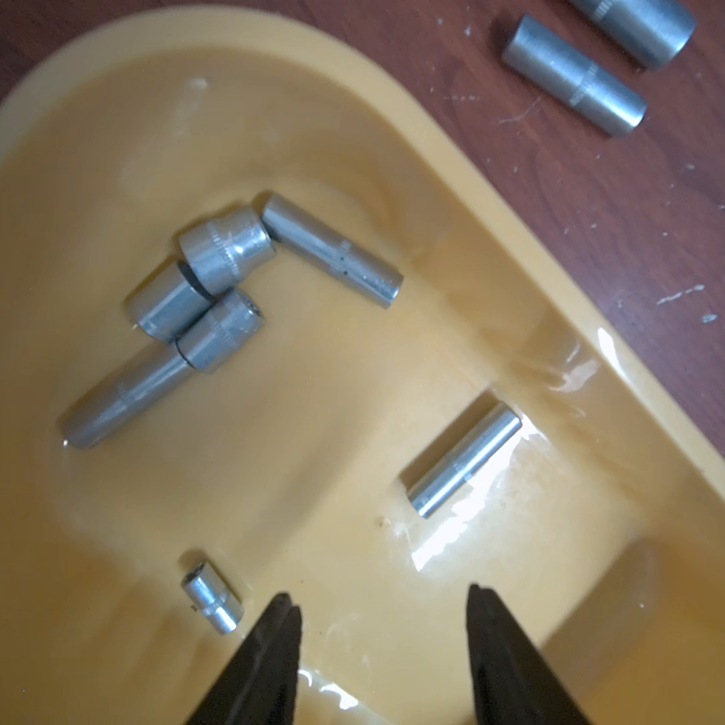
three-part TCP move to the storage box near <5, 502> (meters; positive means right and up and forward) = (-0.113, +0.002, +0.028)
